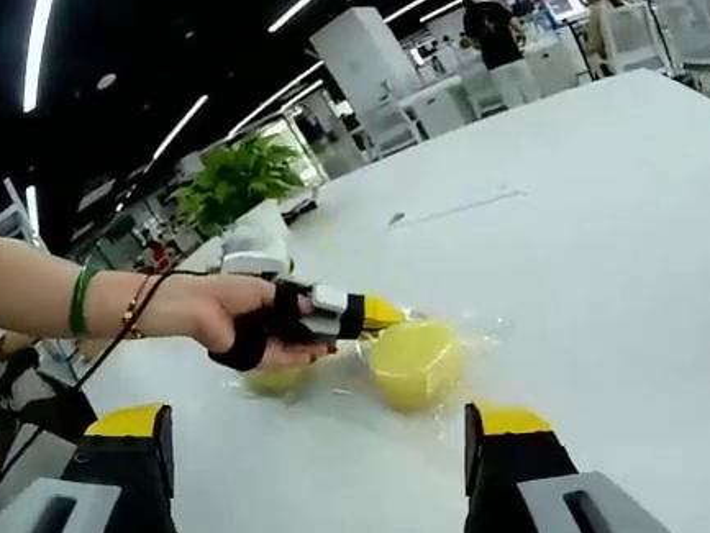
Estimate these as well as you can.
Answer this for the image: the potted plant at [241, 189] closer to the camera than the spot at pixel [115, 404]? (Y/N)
N
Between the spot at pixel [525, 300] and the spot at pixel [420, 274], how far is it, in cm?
16.4
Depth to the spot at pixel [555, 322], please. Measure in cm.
25.7
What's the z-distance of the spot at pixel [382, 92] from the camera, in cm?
522.3
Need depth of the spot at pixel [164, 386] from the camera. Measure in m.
0.549
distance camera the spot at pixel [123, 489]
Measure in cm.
5.4
